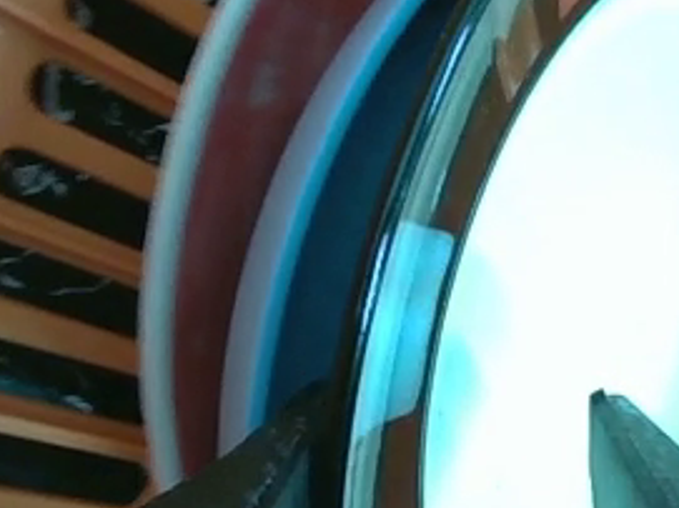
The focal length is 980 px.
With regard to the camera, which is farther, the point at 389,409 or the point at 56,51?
the point at 56,51

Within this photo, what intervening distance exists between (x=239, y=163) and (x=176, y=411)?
37 millimetres

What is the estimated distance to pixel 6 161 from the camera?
17.3cm

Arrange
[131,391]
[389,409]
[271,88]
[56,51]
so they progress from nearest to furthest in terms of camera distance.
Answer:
[389,409]
[271,88]
[56,51]
[131,391]

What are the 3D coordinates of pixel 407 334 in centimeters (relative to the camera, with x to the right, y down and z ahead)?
(0.9, 1.0, 12.6)

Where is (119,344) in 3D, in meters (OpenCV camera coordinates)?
(-0.041, 0.017, 0.191)

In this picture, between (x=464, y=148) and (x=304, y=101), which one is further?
(x=304, y=101)

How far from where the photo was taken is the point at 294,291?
5.52 inches

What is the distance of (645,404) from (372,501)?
3.92 inches

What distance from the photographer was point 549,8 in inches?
5.42

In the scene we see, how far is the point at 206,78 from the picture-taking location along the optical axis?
141 mm

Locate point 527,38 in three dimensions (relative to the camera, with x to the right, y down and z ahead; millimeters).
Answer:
(26, -30, 134)

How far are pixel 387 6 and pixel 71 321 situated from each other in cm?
8.3

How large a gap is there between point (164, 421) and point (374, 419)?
0.037m

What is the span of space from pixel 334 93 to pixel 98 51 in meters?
0.054

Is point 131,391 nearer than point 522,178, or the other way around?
point 522,178

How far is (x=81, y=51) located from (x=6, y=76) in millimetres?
13

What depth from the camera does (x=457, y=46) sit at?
12.1 cm

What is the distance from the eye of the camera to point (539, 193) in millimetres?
164

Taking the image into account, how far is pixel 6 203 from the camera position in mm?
173

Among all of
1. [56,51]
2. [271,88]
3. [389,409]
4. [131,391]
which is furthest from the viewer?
[131,391]

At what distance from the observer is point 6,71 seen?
0.555 feet

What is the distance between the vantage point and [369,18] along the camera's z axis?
5.82 inches
